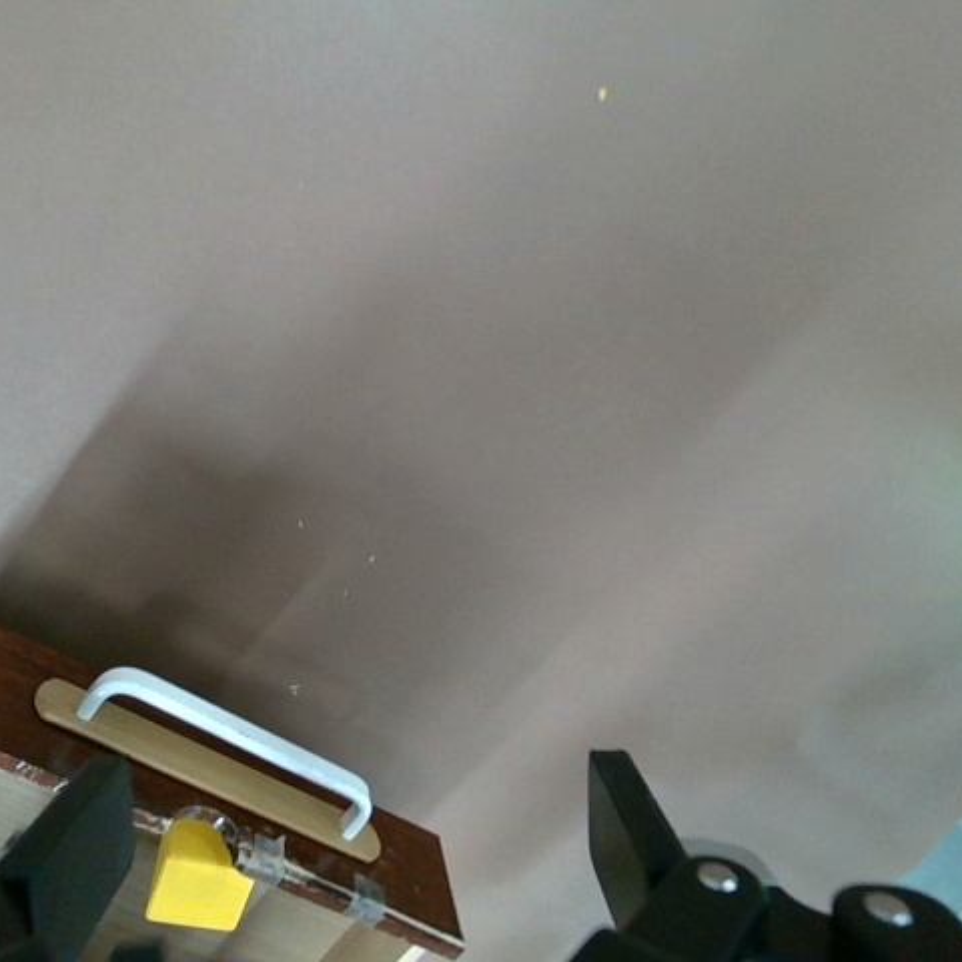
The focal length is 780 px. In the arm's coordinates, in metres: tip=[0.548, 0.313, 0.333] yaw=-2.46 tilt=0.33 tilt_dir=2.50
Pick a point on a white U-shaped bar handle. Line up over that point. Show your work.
White U-shaped bar handle: at (131, 682)
Spot straight below the gripper: (343, 351)
Error right in the picture ~ -0.110 m
Error up in the picture ~ -0.120 m
Picture right, in the arm's axes = (cos(yaw), sin(yaw)) = (cos(-2.46), sin(-2.46)) = (-0.777, -0.630)
Picture up, in the arm's axes = (-sin(yaw), cos(yaw)) = (0.630, -0.777)
Move = error right * picture right + error up * picture up = -0.110 * (-0.777, -0.630) + (-0.120) * (0.630, -0.777) = (0.010, 0.163) m
Goal = tip + move = (0.548, 0.313) + (0.010, 0.163) = (0.558, 0.476) m
Distance to move = sqrt(0.010**2 + 0.163**2) = 0.163 m
Lined up to begin with (within 0.02 m)? 0.163 >= 0.02, so no
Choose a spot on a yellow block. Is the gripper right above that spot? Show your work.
Yellow block: at (201, 890)
Spot straight below the gripper: (343, 351)
Error right in the picture ~ -0.088 m
Error up in the picture ~ -0.240 m
Picture right, in the arm's axes = (cos(yaw), sin(yaw)) = (cos(-2.46), sin(-2.46)) = (-0.777, -0.630)
Picture up, in the arm's axes = (-sin(yaw), cos(yaw)) = (0.630, -0.777)
Move = error right * picture right + error up * picture up = -0.088 * (-0.777, -0.630) + (-0.240) * (0.630, -0.777) = (-0.083, 0.242) m
Goal = tip + move = (0.548, 0.313) + (-0.083, 0.242) = (0.465, 0.555) m
Distance to move = sqrt((-0.083)**2 + 0.242**2) = 0.256 m
Lined up (within 0.02 m)? 0.256 >= 0.02, so no
